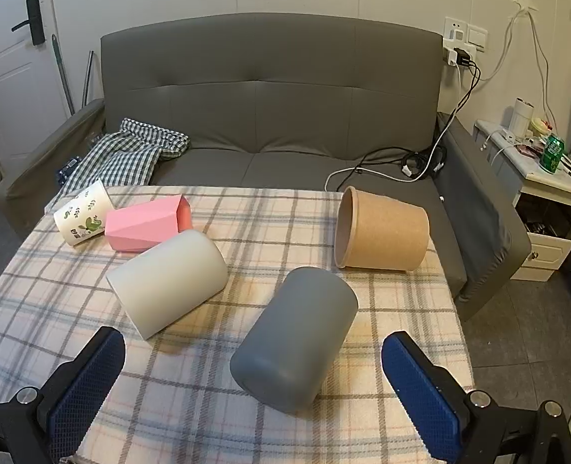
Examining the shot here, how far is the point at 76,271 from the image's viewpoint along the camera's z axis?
316mm

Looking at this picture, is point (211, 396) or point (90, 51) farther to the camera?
point (90, 51)

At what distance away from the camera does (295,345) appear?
200 mm

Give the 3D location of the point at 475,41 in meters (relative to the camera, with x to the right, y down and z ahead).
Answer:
(0.665, -0.646, 0.755)

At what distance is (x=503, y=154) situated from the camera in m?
0.791

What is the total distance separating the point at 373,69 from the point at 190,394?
2.986 ft

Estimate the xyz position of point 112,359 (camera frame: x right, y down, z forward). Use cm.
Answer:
(-5.9, 4.4, 8.8)

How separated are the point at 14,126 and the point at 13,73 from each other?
0.334 metres

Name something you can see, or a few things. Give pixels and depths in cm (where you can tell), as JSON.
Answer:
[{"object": "leaf-print cup", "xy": [84, 212], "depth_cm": 32.6}, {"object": "nightstand", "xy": [541, 186]}]

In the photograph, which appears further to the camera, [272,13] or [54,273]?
[272,13]

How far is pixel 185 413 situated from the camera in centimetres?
21.1

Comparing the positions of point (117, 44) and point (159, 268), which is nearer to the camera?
point (159, 268)

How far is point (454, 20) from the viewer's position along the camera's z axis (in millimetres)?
730

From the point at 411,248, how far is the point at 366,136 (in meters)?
0.697

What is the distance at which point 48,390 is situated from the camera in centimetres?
5.6

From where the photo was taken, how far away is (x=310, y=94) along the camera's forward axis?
2.833ft

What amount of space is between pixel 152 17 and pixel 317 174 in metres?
0.812

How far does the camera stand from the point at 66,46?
2.839 feet
